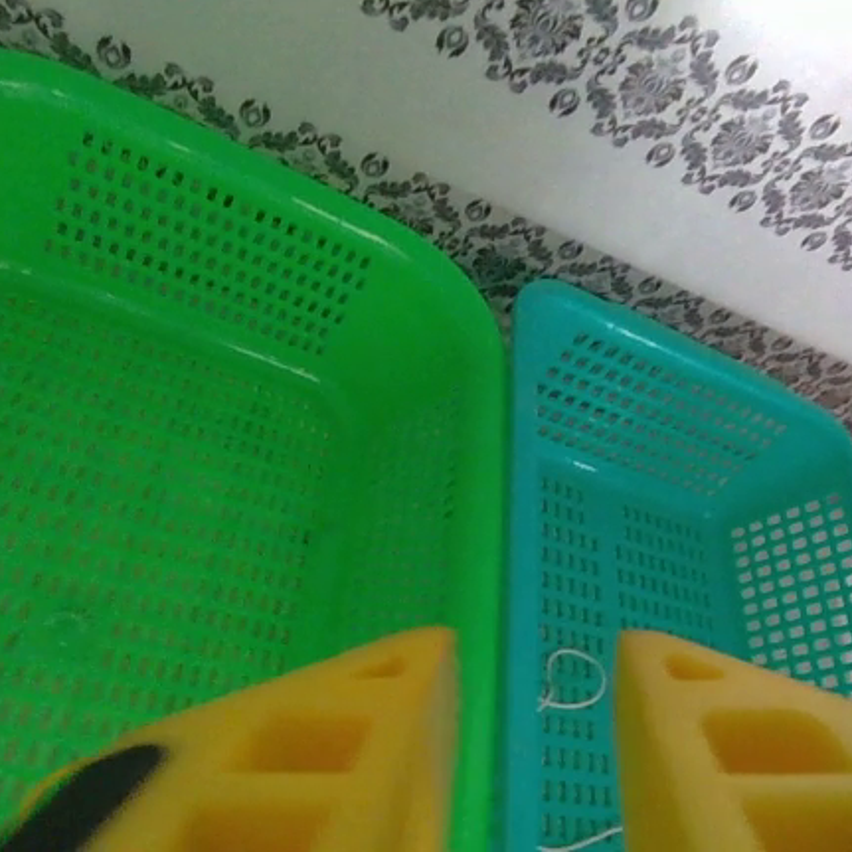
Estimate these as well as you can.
Centring the teal basket near (x=692, y=505) horizontally in the photo means moving it to the left.
Best lateral move for the gripper to clear the green basket near (x=210, y=408): right.
